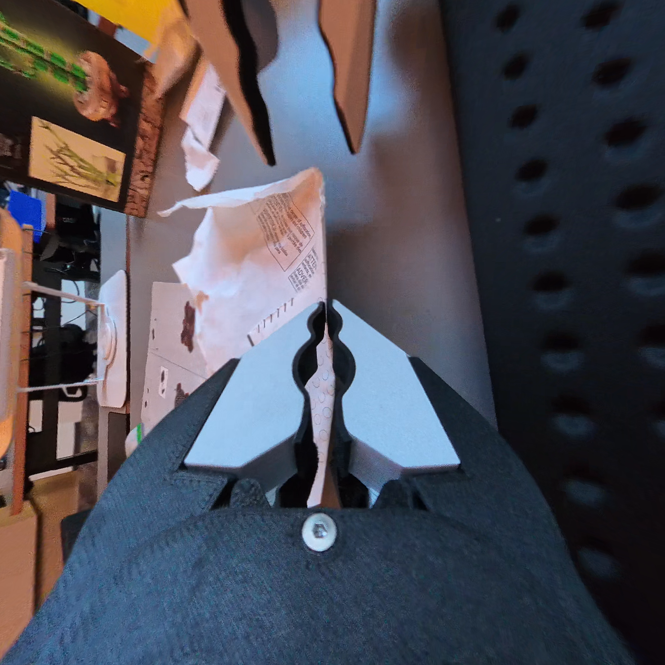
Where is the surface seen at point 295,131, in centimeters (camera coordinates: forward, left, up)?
(22.1, 2.9, 15.5)

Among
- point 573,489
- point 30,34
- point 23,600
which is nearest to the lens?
point 573,489

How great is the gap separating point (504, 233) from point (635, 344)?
56 millimetres

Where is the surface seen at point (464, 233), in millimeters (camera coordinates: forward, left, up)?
(143, -64, 49)

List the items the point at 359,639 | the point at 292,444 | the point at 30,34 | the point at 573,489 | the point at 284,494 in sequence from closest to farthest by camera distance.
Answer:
1. the point at 359,639
2. the point at 292,444
3. the point at 573,489
4. the point at 284,494
5. the point at 30,34

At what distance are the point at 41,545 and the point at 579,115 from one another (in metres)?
7.58

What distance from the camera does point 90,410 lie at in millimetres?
3320

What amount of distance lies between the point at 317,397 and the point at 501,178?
0.464 feet

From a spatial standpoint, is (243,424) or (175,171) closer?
(243,424)

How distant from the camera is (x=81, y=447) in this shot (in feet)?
11.32

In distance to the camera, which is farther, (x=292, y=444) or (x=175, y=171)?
(x=175, y=171)

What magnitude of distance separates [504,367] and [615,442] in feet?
0.12

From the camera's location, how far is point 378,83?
6.88 inches

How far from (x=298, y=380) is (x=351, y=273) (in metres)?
0.11

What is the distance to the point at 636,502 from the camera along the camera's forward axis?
0.296ft

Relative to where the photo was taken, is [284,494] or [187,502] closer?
[187,502]

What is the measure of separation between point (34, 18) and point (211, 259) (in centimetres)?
36.0

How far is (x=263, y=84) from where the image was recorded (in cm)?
24.7

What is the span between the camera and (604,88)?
96mm

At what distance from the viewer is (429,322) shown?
0.501 feet

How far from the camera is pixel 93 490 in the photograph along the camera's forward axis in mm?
3114

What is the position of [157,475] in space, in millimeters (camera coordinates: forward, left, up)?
(63, 38, -31)

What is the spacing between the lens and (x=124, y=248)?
481mm
